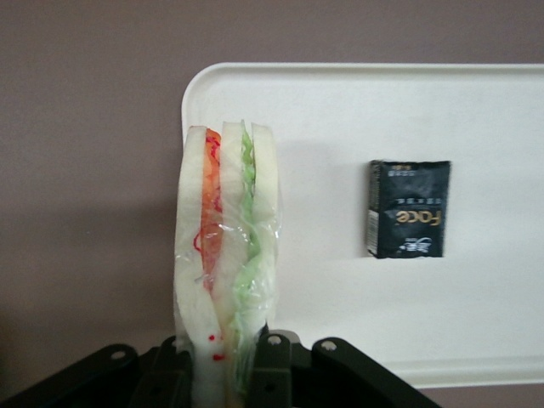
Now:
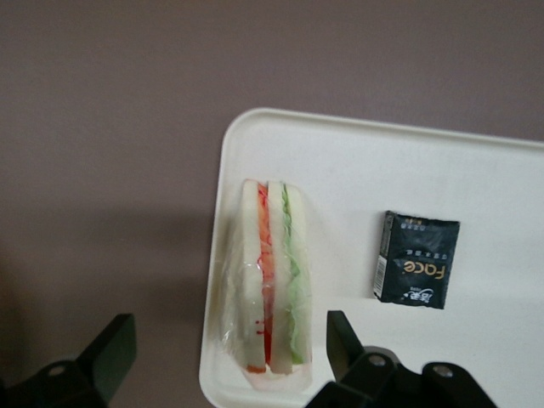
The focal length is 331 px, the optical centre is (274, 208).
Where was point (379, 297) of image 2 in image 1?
[374, 253]
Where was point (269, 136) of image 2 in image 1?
[232, 95]
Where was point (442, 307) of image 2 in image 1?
[441, 255]
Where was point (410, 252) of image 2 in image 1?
[401, 200]
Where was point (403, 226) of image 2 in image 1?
[391, 174]
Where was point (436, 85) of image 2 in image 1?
[408, 14]
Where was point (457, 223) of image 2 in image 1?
[448, 162]
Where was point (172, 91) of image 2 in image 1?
[116, 58]
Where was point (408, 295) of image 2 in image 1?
[404, 247]
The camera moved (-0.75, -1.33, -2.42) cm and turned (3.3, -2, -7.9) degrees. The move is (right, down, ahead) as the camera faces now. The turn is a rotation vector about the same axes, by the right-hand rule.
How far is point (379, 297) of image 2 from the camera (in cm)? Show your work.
In image 1: (374, 253)
Lens distortion: small
Corrected for the turn = (374, 253) rotated by (-3.3, 2, 7.9) degrees = (379, 288)
Shift in y = 288 - 297 = -9 px, too small to triangulate
Estimated depth: about 27.0 cm
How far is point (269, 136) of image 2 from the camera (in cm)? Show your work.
In image 1: (232, 95)
Lens distortion: small
Corrected for the turn = (232, 95) rotated by (-3.3, 2, 7.9) degrees = (259, 112)
Shift in y = 112 - 136 = -24 px
Pixels from centre = 112 - 208 = -96 px
Depth = (focal length * move down - pixels from centre * move ahead) / shift = (331 * (-1.33) - (-96) * (-2.42)) / (-24) = (-440.23 - 232.32) / (-24) = -672.55 / (-24) = 28.0 cm
